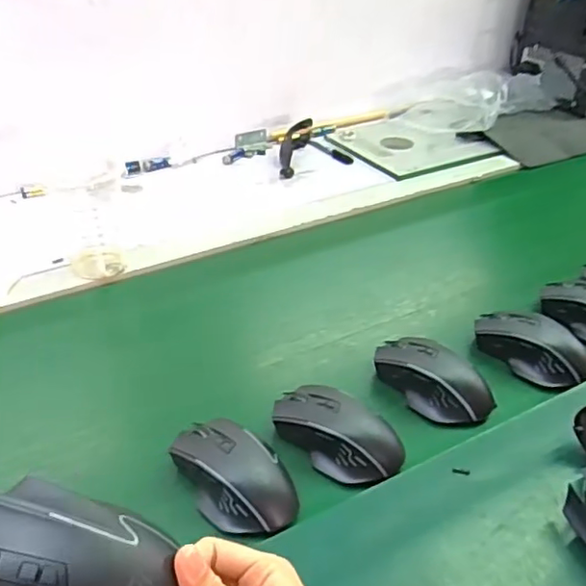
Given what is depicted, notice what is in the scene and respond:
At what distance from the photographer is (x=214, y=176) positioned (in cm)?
96.9

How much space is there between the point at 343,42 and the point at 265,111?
183mm

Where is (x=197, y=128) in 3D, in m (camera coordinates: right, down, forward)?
(-0.155, -0.258, 1.001)

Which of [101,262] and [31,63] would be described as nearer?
[101,262]

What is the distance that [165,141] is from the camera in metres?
0.97

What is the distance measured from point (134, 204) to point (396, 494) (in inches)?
23.82

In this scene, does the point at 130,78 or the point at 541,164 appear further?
the point at 541,164

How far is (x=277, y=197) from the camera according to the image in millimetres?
915

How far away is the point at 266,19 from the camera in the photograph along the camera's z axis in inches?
38.99

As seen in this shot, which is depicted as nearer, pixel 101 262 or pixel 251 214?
pixel 101 262

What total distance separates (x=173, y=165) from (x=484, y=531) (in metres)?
0.75

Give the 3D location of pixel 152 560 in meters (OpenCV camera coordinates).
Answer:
(-0.066, 0.125, 0.266)

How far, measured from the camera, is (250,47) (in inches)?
39.28

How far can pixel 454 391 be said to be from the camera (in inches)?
20.85

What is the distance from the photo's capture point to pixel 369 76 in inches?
46.12

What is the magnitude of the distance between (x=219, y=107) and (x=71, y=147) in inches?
9.70

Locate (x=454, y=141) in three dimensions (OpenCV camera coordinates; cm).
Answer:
(27.5, -25.2, 108.6)

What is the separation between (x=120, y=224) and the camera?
0.84 metres

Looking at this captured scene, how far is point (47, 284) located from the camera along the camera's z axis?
69.3cm

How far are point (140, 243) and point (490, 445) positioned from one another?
1.676ft

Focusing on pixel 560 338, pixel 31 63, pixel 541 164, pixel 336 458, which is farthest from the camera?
pixel 541 164

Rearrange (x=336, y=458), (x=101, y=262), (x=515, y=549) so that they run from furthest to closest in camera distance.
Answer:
1. (x=101, y=262)
2. (x=336, y=458)
3. (x=515, y=549)

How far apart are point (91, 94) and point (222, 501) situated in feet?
2.19
